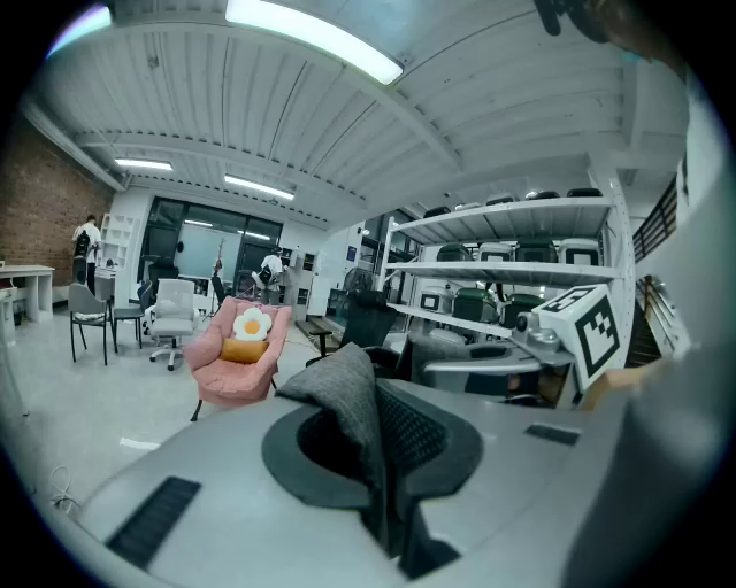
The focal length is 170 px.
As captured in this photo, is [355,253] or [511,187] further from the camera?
[355,253]

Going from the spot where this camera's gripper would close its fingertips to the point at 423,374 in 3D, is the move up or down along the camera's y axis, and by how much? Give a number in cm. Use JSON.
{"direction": "down", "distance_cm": 2.7}

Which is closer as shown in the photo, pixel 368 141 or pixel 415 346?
pixel 415 346

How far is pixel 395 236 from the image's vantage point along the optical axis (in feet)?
22.445

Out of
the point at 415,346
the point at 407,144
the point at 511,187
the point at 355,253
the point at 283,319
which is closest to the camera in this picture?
the point at 415,346

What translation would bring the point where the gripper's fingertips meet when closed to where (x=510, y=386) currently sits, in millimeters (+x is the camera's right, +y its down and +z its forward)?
(115, 27, 3)

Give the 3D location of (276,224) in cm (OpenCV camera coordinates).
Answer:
(-251.5, -192.1, 433.7)

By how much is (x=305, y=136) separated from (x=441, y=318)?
266.3 centimetres

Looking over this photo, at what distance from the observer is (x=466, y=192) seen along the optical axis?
434.3 cm

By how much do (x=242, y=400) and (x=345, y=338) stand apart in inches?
42.38

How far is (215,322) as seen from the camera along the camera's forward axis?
1.138 m

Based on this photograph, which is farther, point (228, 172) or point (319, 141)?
point (228, 172)

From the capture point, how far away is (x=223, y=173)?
2.418 m

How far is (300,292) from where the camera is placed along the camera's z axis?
167.71 inches

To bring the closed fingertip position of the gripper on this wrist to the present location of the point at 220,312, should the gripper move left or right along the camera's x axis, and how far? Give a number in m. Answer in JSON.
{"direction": "left", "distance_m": 1.249}

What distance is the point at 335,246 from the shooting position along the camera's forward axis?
5.086 m

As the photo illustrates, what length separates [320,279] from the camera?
14.591ft

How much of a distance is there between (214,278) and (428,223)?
2.801 metres

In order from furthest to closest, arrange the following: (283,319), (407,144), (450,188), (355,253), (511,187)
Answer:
(355,253) → (511,187) → (450,188) → (407,144) → (283,319)

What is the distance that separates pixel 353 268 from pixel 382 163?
3372 mm

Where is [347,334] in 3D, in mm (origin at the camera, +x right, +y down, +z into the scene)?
(-196, 428, 1745)

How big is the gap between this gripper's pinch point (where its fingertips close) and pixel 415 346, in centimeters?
8.5

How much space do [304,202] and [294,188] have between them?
62.1 centimetres

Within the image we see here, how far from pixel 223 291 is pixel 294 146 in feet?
7.729

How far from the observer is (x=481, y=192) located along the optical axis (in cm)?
402.3

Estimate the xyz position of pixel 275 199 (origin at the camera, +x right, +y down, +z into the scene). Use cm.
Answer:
(-220.1, -227.1, 360.1)

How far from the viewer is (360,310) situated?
1756 mm
